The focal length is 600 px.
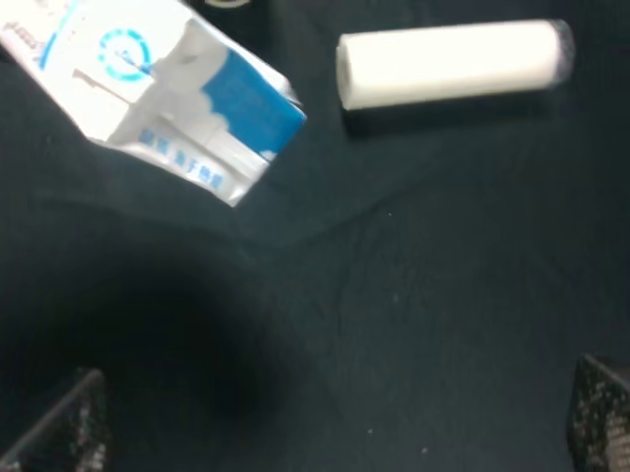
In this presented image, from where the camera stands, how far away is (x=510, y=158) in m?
0.470

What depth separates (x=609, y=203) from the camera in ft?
1.578

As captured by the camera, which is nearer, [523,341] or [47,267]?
[47,267]

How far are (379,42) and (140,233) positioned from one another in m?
0.207

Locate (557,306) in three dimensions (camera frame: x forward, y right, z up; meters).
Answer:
(0.464, 0.184, -0.054)

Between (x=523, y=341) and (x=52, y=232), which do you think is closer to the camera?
(x=52, y=232)

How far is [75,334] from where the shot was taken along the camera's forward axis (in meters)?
0.403

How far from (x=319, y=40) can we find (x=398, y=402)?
0.896 ft

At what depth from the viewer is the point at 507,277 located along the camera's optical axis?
18.07 inches

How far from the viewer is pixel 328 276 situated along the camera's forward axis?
0.434m

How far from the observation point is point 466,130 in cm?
46.6

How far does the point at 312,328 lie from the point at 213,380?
0.077 metres

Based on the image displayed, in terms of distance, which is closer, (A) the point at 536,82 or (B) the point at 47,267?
(B) the point at 47,267

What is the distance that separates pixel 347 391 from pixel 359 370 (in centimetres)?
1.7

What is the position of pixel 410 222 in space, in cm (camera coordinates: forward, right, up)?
(45.0, 7.0, 1.0)

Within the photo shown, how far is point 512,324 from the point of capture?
1.494 feet

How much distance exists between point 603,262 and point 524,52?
6.88 inches

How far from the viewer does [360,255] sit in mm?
440

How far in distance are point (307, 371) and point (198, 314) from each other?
8.7 centimetres

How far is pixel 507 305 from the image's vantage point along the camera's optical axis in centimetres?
45.6

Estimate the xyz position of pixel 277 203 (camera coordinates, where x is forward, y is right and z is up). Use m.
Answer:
(0.433, -0.029, 0.024)
